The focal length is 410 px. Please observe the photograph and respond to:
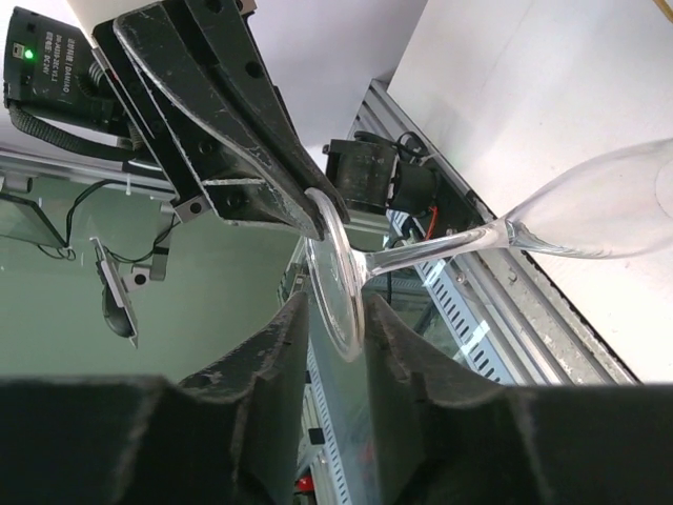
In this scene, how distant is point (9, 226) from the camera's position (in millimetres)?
678

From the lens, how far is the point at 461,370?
8.0 cm

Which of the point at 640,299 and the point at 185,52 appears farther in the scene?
the point at 640,299

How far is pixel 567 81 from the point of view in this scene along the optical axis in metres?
0.382

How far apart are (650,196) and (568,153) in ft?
0.738

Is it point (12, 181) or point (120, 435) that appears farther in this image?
point (12, 181)

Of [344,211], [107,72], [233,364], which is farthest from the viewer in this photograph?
[107,72]

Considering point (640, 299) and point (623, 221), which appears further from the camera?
point (640, 299)

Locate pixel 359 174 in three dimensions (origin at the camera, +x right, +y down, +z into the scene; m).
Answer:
(0.021, -0.087, 0.457)

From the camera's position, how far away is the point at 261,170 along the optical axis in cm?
16.7

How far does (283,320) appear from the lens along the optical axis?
0.113m

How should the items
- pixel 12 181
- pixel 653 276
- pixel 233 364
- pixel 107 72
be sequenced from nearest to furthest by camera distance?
pixel 233 364, pixel 107 72, pixel 653 276, pixel 12 181

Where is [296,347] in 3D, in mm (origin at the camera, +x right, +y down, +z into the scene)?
(-11, 23, 101)

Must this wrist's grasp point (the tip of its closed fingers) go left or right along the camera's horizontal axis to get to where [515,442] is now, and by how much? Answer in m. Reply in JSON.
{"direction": "right", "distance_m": 0.016}

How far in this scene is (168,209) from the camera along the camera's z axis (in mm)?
778

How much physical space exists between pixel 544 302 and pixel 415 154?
27.7 centimetres

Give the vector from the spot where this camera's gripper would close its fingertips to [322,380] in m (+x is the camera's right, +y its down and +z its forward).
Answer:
(-0.032, 0.224, 0.624)

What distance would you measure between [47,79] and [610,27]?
0.425m

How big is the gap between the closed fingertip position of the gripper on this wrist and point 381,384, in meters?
0.059

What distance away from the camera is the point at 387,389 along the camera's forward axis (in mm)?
83

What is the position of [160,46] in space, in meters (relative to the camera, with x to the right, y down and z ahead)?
(-0.075, -0.086, 0.170)

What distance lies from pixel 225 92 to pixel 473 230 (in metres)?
0.125

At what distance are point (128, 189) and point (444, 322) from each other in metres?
0.589

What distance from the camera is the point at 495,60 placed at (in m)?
0.470

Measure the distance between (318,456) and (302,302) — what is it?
70.6cm

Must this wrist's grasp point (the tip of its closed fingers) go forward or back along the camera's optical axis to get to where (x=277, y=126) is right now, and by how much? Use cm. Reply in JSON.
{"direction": "forward", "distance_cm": 2.5}

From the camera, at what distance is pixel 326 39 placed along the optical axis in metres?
0.686
